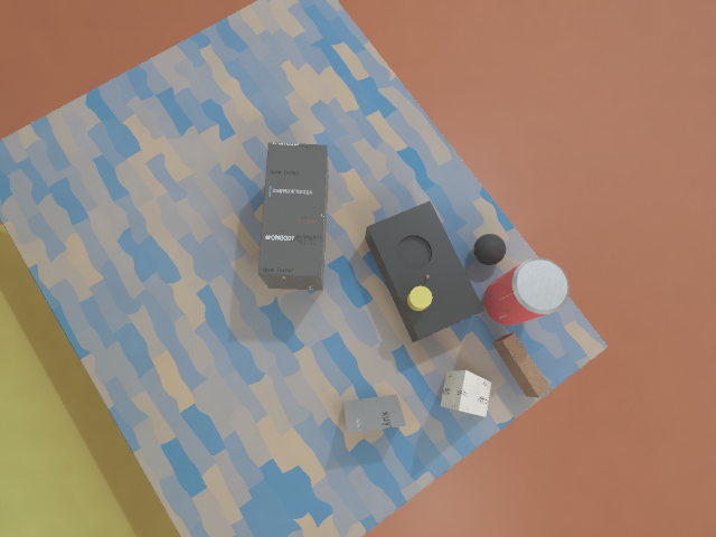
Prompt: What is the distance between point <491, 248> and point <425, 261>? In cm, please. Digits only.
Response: 9.0

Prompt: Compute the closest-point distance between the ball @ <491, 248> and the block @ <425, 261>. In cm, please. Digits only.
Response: 3.3

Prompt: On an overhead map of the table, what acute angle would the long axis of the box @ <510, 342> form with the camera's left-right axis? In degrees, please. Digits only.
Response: 59

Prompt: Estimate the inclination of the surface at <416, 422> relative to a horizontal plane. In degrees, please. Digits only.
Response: 0

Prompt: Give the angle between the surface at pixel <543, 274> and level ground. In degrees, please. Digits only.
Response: 0

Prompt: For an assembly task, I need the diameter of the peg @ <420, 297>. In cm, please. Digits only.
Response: 2.7

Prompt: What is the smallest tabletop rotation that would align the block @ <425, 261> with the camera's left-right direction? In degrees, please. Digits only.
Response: 66

